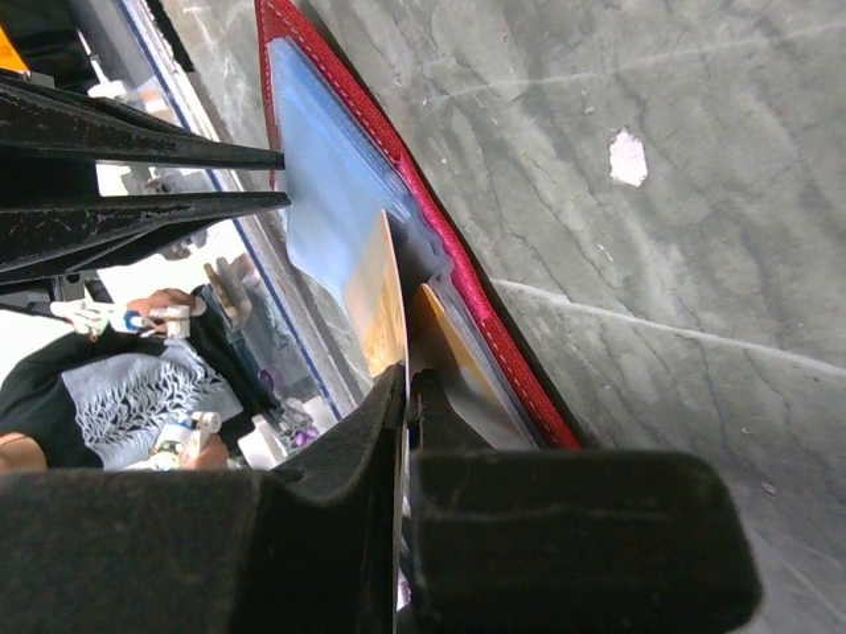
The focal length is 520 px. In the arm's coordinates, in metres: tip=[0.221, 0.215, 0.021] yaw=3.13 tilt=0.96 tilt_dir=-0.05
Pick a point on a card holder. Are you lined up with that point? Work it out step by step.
Card holder: pixel (463, 283)
Spot straight below the gripper: (456, 352)
Offset right in the picture ≈ 0.006 m
Offset up in the picture ≈ 0.036 m
Picture right, in the arm's axes = (cos(yaw), sin(yaw)) = (cos(3.13), sin(3.13)) = (-1.000, 0.012)
Picture up, in the arm's axes = (-sin(yaw), cos(yaw)) = (-0.012, -1.000)
Move = offset right × picture right + offset up × picture up = 0.006 × (-1.000, 0.012) + 0.036 × (-0.012, -1.000) = (-0.006, -0.036) m
Goal = tip + move = (0.221, 0.215) + (-0.006, -0.036) = (0.215, 0.179) m
Length of the move = √((-0.006)² + (-0.036)²) = 0.036 m
Lined up (within 0.02 m)? 0.036 ≥ 0.02, so no
